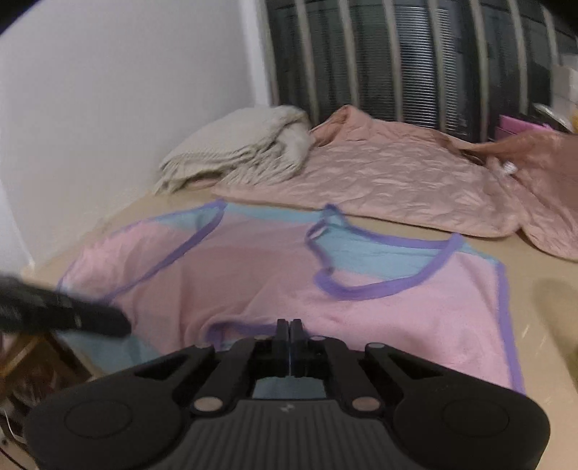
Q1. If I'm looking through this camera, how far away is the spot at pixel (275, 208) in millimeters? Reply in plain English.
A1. The depth at the spot at pixel (275, 208) is 368 mm.

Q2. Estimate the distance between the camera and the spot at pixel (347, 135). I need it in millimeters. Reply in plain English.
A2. From the viewpoint of this photo, the spot at pixel (347, 135) is 696 mm away.

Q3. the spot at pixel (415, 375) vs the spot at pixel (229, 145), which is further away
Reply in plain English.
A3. Depth comparison of the spot at pixel (415, 375) and the spot at pixel (229, 145): the farther is the spot at pixel (229, 145).

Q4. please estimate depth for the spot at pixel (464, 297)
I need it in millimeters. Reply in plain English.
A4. The camera sees the spot at pixel (464, 297) at a depth of 182 mm.

